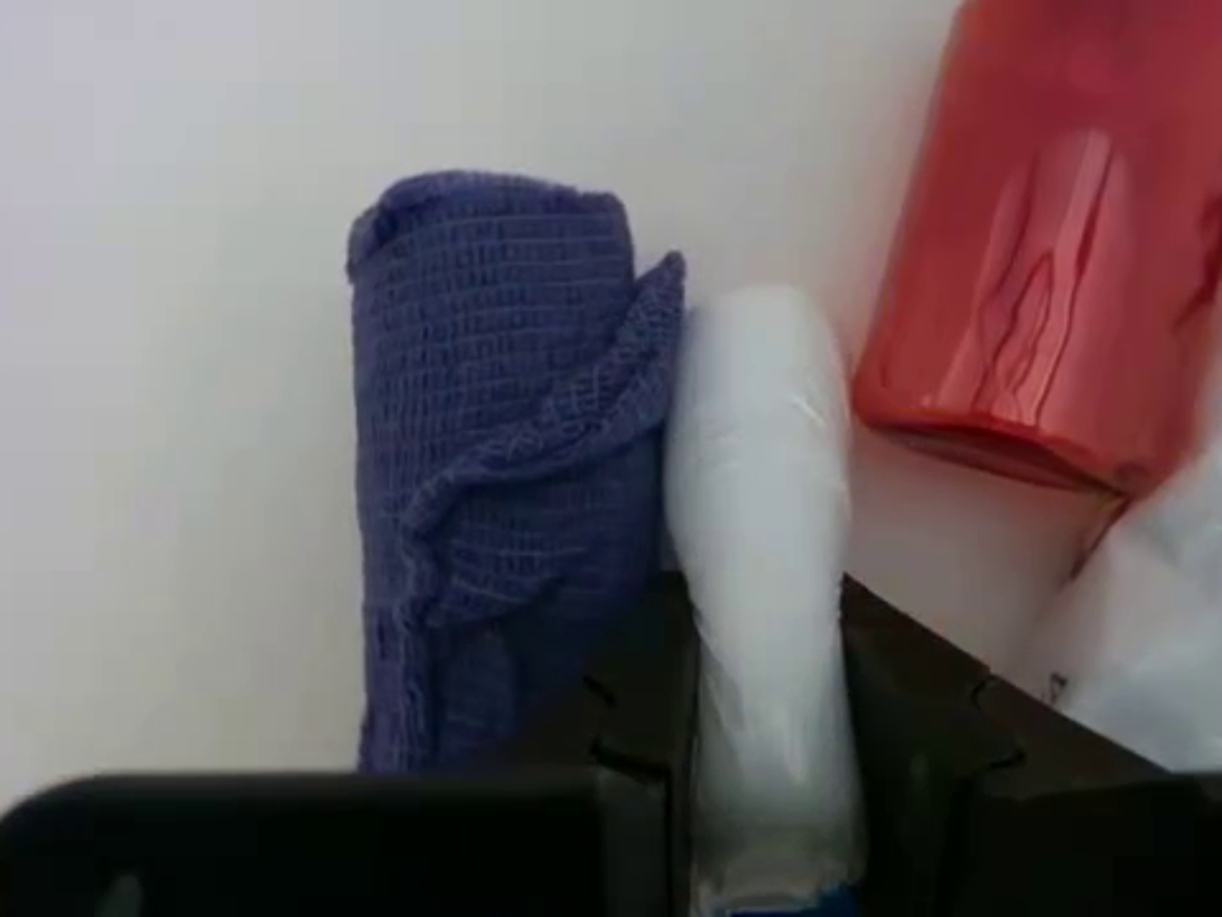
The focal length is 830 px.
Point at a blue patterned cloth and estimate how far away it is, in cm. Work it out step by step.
Pixel: (515, 332)
Edge pixels: (357, 475), (658, 467)
Size in the image = sqrt((658 - 357)^2 + (475 - 467)^2) = 301 px
Physical size: about 3.6 cm
Depth = focal length * physical size / size in the image = 830 * 3.6 / 301 = 9.9 cm
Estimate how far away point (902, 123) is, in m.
0.138
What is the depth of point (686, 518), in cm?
9.5
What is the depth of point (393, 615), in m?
0.094
